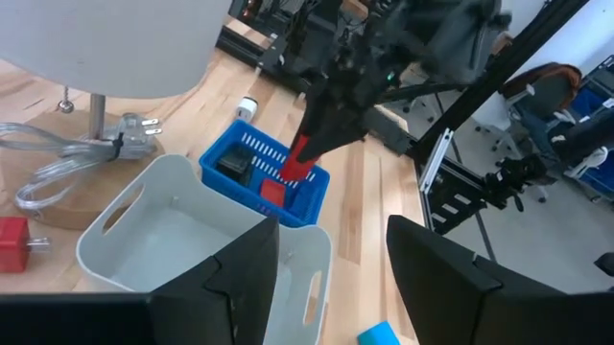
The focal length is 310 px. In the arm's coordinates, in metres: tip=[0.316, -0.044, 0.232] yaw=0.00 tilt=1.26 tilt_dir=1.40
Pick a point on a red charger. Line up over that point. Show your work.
Red charger: at (17, 244)
Spot straight below the gripper: below the picture
Error right in the picture ≈ -0.156 m
Error up in the picture ≈ 0.073 m
Picture right, in the arm's axes = (cos(yaw), sin(yaw)) = (cos(0.00), sin(0.00)) = (1.000, 0.000)
Picture up, in the arm's axes = (-sin(yaw), cos(yaw)) = (0.000, 1.000)
Move = error right · picture right + error up · picture up = -0.156 · (1.000, 0.000) + 0.073 · (0.000, 1.000) = (-0.156, 0.073) m
Goal = tip + move = (0.316, -0.044) + (-0.156, 0.073) = (0.160, 0.029) m
Length of the move = √((-0.156)² + 0.073²) = 0.172 m
Already lined up (within 0.02 m)? 0.172 ≥ 0.02, so no
